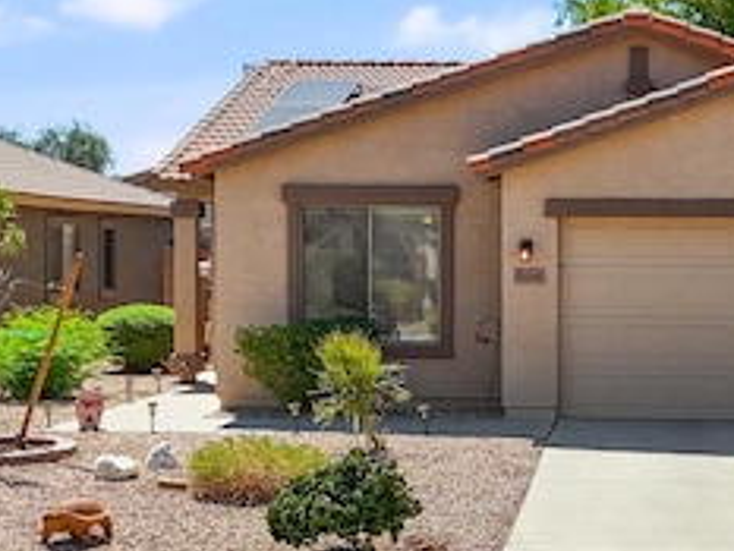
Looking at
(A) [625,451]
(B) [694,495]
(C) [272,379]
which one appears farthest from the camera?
(C) [272,379]

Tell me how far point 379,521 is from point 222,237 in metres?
9.24

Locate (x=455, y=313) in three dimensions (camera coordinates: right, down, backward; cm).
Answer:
(102, 43, -1787)

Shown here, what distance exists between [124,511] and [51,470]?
2.22 metres

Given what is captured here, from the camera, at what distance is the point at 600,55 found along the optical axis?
1843 centimetres

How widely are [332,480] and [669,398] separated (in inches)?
302

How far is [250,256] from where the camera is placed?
18300mm

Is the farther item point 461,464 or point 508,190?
point 508,190

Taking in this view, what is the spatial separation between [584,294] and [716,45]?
382cm

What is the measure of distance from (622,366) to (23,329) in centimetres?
670

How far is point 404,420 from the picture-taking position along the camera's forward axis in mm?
17225

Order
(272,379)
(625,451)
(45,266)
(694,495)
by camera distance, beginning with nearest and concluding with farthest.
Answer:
(694,495), (625,451), (272,379), (45,266)

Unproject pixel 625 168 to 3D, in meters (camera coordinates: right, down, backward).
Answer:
(2.77, -1.16, -16.51)

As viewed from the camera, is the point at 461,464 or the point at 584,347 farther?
the point at 584,347

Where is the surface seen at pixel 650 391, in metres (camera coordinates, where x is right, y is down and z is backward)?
(3.08, 1.27, -16.69)

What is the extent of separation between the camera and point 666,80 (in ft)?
60.6

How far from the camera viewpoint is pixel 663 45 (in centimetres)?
1842

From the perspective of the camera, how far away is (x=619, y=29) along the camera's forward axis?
60.3 ft

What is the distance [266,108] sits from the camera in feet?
74.7

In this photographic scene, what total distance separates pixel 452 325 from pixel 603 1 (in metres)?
27.5

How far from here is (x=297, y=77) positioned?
79.6ft

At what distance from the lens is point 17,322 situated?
18.7 metres

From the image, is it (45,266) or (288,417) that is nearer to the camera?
(288,417)
